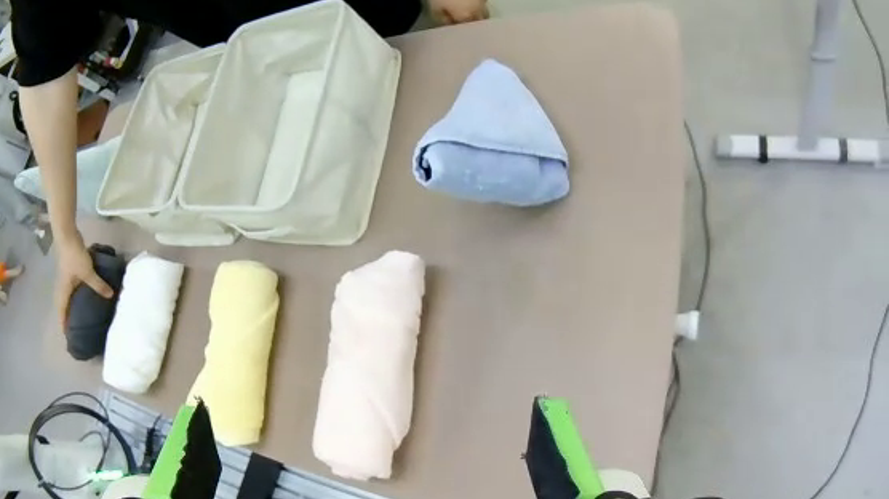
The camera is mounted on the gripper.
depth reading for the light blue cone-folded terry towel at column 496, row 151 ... 0.51 m.
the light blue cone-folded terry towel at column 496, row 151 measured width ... 0.14 m.
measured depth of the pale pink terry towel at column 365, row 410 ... 0.57 m.
